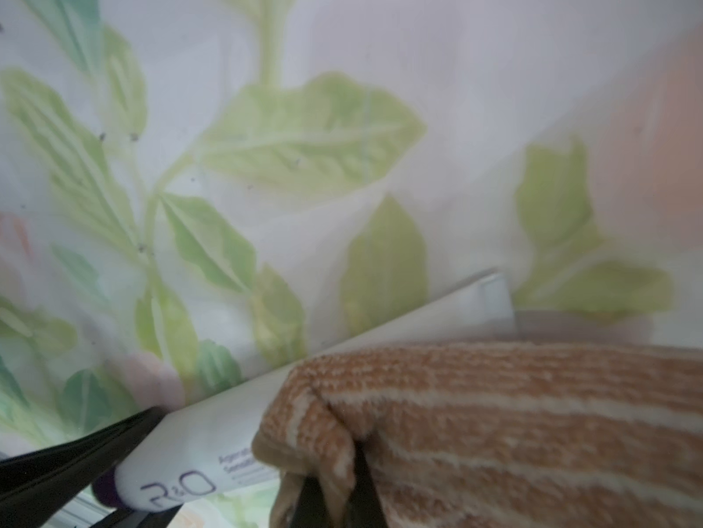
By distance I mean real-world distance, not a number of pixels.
The direct distance between the spot at pixel <477, 21> and the spot at pixel <14, 494> works out to 18.1 centimetres.
The picture puts the spot at pixel <519, 213> at a depth of 7.6 centimetres.
Along the camera's viewing axis, the spot at pixel <477, 21> is 6.4 centimetres out.
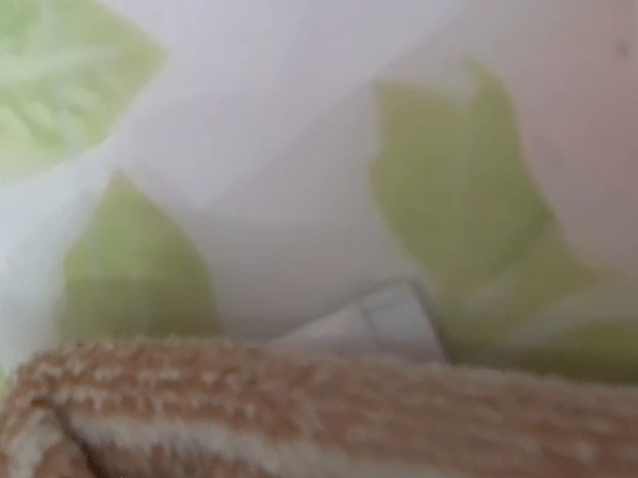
The direct distance between the spot at pixel <271, 140> and the spot at pixel <274, 310> works out to 2.3 centimetres.
The picture puts the spot at pixel <274, 310> at a depth of 9.3 centimetres.
Along the camera's viewing axis, the spot at pixel <142, 179> is 8.6 centimetres out.
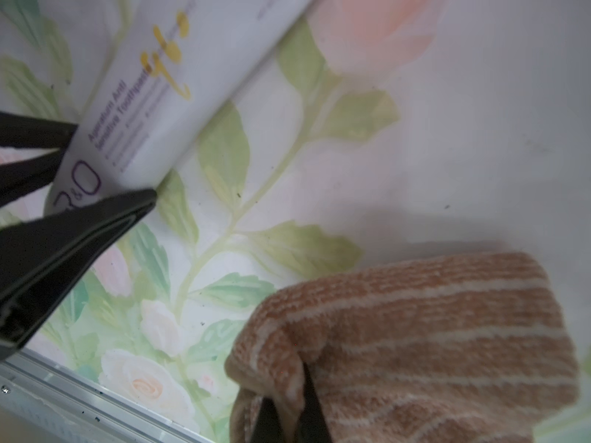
The direct distance between the spot at pixel <110, 208> and the spot at pixel <258, 137> works out to 6.7 centimetres.
The picture puts the spot at pixel <385, 75> at a depth of 8.8 centimetres.
Along the camera's viewing axis, the spot at pixel <316, 44> is 9.0 centimetres out.
